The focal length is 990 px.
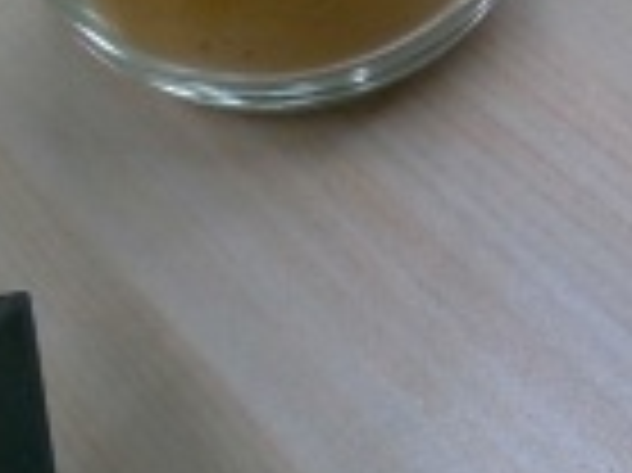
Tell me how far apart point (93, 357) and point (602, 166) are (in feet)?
0.255

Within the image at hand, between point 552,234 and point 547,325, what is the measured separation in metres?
0.014

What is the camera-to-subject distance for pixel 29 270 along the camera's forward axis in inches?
5.89

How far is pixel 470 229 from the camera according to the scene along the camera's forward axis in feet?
0.468

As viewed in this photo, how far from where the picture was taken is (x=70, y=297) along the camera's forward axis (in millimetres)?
144

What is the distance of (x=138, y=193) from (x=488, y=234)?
5.2 cm

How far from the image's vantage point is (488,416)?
12.9 cm

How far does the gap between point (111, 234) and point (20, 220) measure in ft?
0.045

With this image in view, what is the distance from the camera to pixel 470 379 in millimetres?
131

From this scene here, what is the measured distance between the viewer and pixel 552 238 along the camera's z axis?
139mm

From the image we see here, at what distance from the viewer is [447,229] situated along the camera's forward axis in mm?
143

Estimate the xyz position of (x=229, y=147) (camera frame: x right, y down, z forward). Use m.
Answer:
(-0.013, -0.013, 0.155)

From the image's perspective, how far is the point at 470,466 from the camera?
0.126 meters

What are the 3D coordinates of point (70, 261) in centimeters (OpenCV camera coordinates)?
(-3.4, 0.4, 14.7)

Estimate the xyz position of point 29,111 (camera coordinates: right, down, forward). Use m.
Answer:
(-0.044, -0.019, 0.162)

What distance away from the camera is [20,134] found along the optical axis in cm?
16.0
